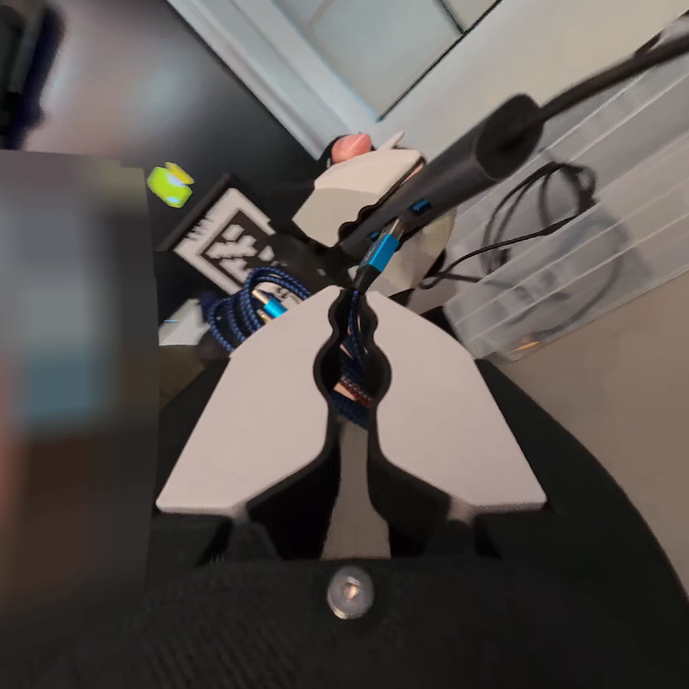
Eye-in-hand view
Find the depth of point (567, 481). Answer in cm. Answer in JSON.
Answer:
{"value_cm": 6.9}
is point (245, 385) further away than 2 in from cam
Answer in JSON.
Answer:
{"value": true}
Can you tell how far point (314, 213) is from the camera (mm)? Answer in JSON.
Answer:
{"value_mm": 202}
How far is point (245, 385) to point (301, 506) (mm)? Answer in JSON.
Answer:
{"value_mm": 29}
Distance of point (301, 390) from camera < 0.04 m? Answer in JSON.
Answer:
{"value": false}
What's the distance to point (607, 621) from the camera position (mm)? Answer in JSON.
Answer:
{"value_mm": 51}
